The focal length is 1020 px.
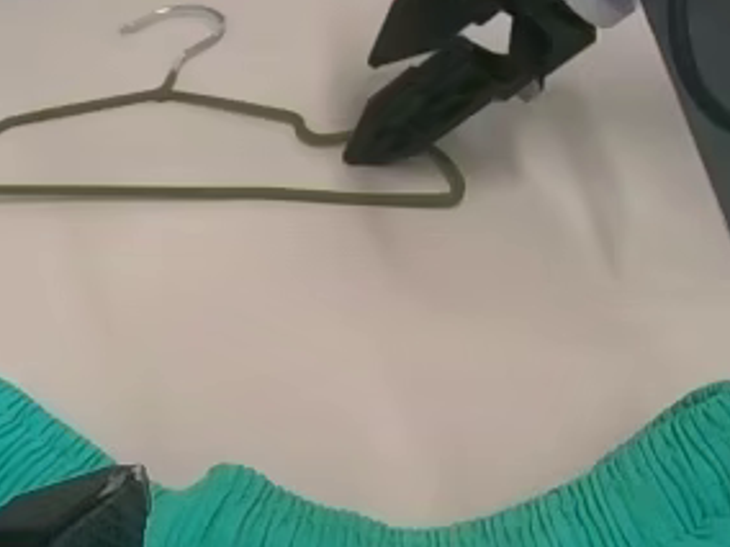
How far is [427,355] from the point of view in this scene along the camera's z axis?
30.9 centimetres

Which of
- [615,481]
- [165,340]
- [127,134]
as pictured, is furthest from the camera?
[127,134]

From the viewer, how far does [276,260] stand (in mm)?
356

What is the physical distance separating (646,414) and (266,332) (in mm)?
120

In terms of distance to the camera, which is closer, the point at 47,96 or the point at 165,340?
the point at 165,340

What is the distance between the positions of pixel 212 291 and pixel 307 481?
0.097 meters

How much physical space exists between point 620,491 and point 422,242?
14.2 centimetres

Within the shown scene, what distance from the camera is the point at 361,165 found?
40.0 centimetres

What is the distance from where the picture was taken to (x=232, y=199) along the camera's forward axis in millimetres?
390

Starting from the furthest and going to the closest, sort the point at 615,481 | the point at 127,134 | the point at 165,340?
1. the point at 127,134
2. the point at 165,340
3. the point at 615,481

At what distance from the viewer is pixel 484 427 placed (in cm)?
28.2

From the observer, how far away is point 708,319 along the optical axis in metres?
0.311

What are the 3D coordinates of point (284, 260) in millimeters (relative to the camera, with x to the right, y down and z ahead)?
(-28, -4, 355)

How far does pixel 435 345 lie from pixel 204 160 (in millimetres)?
150

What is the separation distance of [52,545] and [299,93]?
38.3 centimetres

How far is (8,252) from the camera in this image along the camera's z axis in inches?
14.93

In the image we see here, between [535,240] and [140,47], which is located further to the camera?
[140,47]

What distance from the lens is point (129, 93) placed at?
0.472 m

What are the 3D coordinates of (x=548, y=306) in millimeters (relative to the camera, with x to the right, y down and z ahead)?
(58, 11, 322)

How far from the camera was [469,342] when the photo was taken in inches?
12.26

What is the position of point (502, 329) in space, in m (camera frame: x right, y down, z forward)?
(0.043, 0.018, 0.315)

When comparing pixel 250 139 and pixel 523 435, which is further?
pixel 250 139

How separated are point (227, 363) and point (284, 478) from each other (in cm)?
5.5
